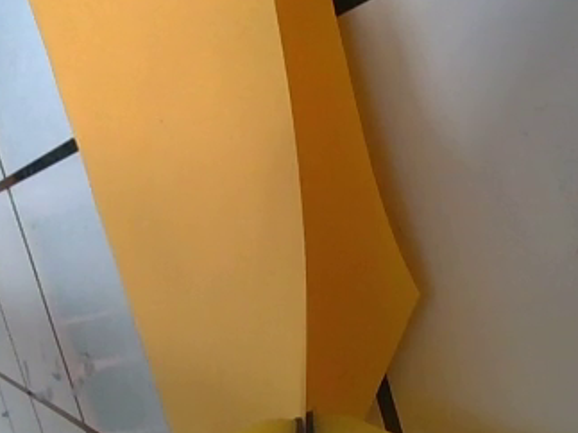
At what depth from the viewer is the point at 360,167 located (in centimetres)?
9.4

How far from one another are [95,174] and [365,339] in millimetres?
95

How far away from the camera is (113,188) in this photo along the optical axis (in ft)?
0.536

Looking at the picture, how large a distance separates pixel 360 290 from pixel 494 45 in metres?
0.038

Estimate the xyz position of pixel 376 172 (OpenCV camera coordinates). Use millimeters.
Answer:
(12, -6, 93)

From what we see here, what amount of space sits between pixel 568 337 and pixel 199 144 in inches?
2.82

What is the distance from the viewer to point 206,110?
11.7 cm

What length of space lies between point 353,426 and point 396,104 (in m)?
0.039

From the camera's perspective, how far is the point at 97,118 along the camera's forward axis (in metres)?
0.158

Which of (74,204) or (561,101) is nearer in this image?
(561,101)

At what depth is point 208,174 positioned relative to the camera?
0.125 meters

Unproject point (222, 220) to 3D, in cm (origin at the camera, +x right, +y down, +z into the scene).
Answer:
(-1.2, 0.1, 12.7)

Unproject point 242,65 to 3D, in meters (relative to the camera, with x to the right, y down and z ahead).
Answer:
(-0.007, -0.022, 0.104)

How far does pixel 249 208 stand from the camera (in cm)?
11.7

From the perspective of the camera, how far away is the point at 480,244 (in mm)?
82

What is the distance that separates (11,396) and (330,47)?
1.255ft

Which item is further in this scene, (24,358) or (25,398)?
(25,398)

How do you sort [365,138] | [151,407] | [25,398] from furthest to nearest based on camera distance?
[25,398]
[151,407]
[365,138]

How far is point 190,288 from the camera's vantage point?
14.8 cm

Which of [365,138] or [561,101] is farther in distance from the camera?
[365,138]

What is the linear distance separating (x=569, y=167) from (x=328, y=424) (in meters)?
0.041

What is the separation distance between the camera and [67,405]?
0.294m

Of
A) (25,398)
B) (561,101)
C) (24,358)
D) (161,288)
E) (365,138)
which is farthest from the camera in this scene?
(25,398)
